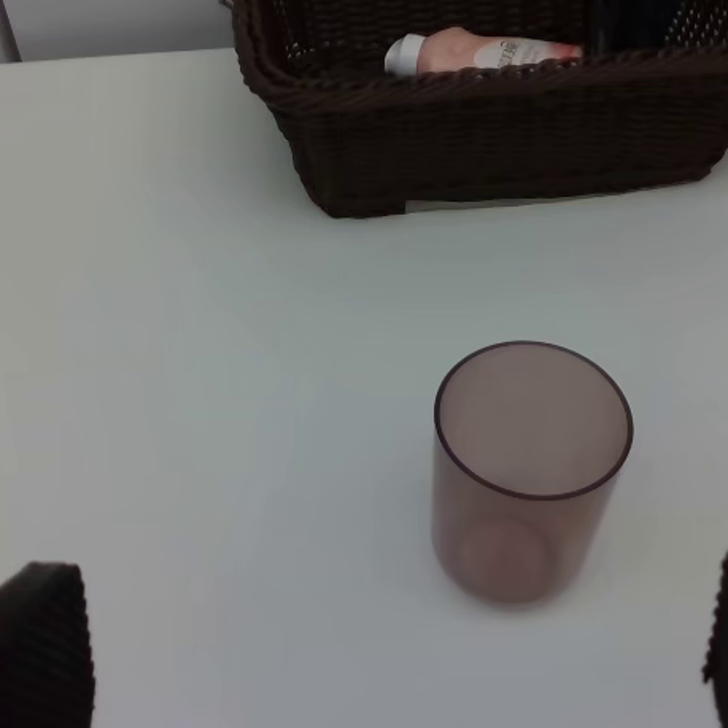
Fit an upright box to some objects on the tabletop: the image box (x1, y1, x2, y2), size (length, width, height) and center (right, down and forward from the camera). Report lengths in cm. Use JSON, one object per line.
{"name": "translucent brown cup", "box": [432, 342, 633, 604], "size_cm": [6.7, 6.7, 9.4], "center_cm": [6.0, 4.7, 37.4]}

